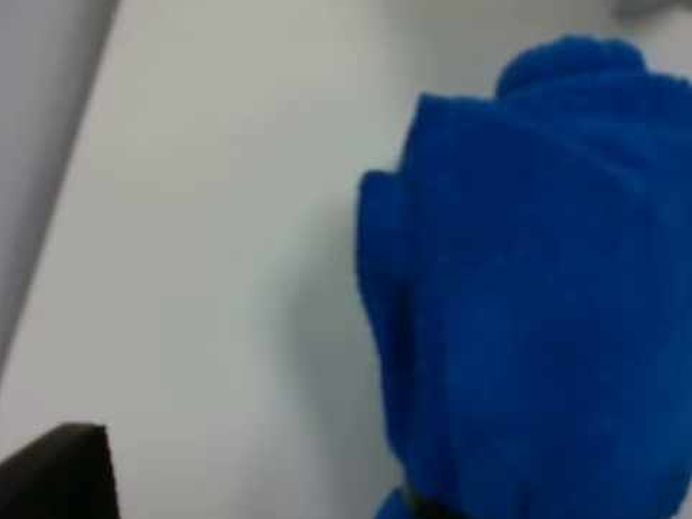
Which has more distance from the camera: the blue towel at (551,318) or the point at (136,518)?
The point at (136,518)

